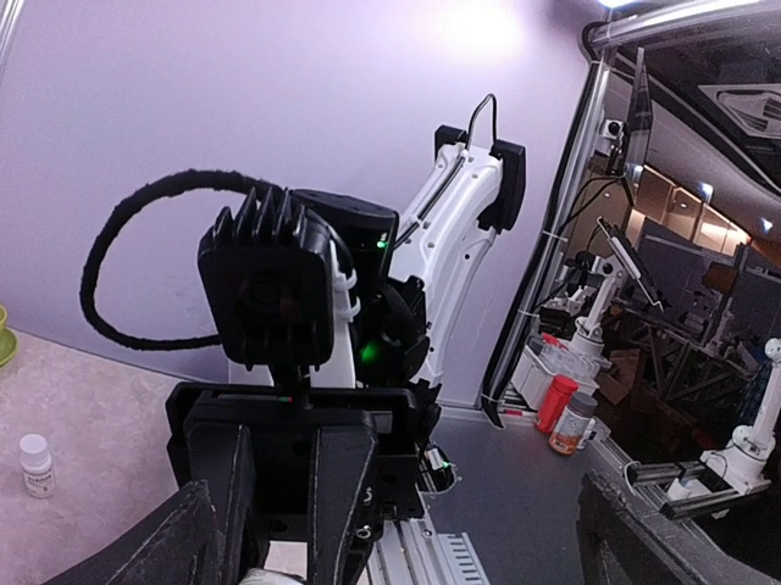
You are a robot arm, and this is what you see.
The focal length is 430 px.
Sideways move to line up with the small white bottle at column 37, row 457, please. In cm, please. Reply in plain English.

Roughly 32.4 centimeters to the left for the small white bottle at column 37, row 457.

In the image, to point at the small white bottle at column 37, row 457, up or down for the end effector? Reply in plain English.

Down, in the camera frame.

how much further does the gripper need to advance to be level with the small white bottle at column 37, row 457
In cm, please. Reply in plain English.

The small white bottle at column 37, row 457 is 12.4 centimeters ahead.

